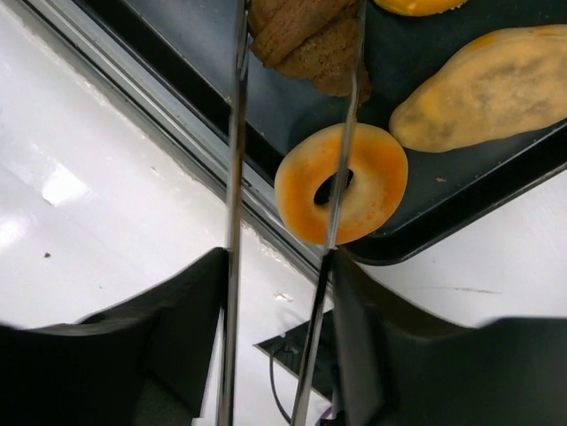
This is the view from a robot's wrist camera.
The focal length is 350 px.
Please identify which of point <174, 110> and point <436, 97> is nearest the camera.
Point <436, 97>.
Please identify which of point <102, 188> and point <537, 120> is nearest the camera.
Point <537, 120>.
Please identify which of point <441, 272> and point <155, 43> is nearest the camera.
Point <155, 43>.
